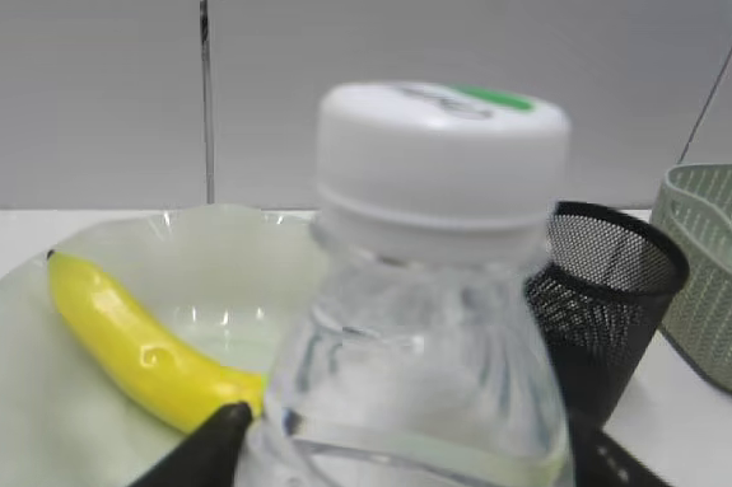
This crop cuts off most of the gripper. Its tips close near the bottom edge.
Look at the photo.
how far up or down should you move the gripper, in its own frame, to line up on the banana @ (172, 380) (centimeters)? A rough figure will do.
The gripper should go 7 centimeters down.
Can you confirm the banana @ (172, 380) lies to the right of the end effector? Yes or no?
No.
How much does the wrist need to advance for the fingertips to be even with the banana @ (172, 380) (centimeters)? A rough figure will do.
The banana @ (172, 380): 15 centimeters.
